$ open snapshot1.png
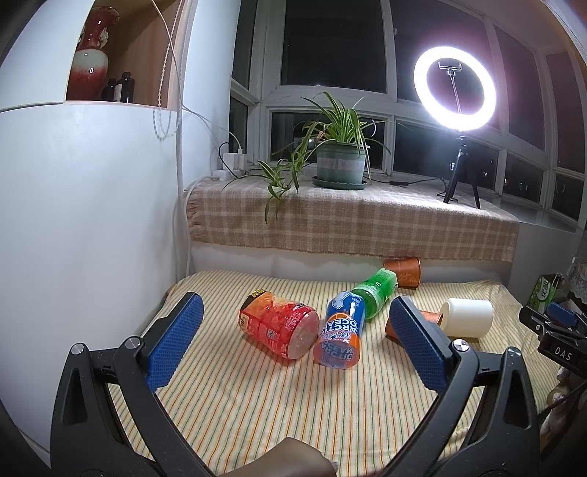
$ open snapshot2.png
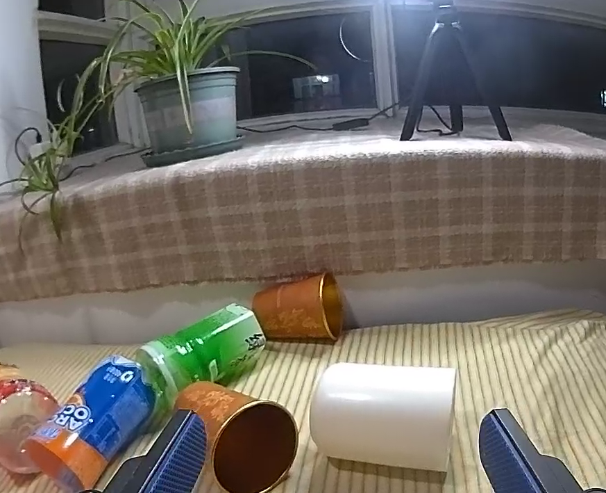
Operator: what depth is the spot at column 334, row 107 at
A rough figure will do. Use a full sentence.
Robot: The spot at column 334, row 107 lies at roughly 119 centimetres from the camera.
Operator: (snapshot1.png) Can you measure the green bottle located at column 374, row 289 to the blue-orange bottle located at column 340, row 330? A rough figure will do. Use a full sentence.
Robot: The distance from the green bottle located at column 374, row 289 to the blue-orange bottle located at column 340, row 330 is 12 centimetres.
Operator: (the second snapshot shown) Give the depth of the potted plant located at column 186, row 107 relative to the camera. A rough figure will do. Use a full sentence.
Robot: From where the picture was taken, the potted plant located at column 186, row 107 is about 45 centimetres away.
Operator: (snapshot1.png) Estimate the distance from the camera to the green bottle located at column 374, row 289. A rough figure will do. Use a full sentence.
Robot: The camera is separated from the green bottle located at column 374, row 289 by 37 centimetres.
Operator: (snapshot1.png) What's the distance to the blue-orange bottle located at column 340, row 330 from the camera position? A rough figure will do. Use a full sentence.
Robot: The range from the camera to the blue-orange bottle located at column 340, row 330 is 28 centimetres.
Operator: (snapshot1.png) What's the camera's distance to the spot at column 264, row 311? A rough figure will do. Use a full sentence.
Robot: The spot at column 264, row 311 lies at roughly 30 centimetres from the camera.
